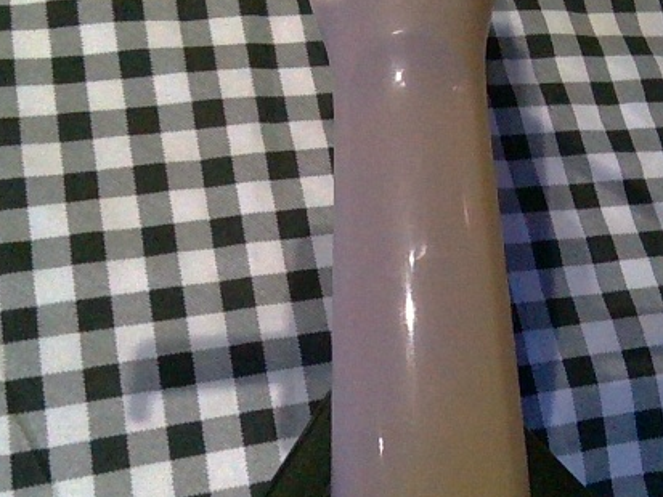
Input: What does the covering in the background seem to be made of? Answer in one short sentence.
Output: It seems to be made of woven fabric.
Input: What is the depth value of the spot at 411,199? Report lengths in centimeters. Reply in plain English.
Output: 8.1 cm, roughly.
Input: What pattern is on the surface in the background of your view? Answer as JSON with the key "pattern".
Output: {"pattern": "checked"}
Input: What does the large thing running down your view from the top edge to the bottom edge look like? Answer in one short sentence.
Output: It is a long, pale, smooth, shiny shape that looks rounded and flares out near the top.
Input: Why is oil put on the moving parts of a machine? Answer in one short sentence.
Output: Oil reduces friction and wear between the moving parts.
